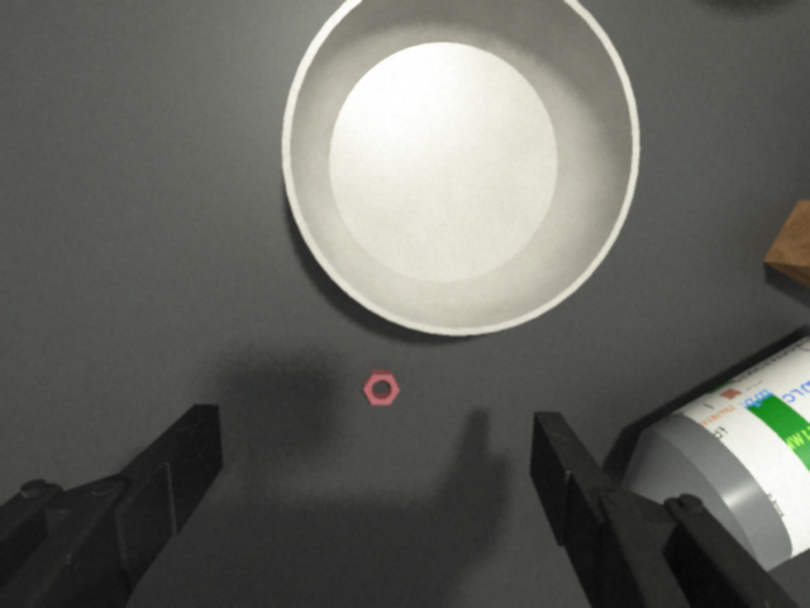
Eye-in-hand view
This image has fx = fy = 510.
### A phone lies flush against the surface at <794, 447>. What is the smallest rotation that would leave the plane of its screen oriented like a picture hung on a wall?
Roughly 50 degrees

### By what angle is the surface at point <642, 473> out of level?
Roughly 88 degrees

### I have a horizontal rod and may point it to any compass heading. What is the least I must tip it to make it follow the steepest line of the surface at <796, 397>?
Roughly 66 degrees

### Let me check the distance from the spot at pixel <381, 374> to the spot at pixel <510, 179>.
Roughly 93 mm

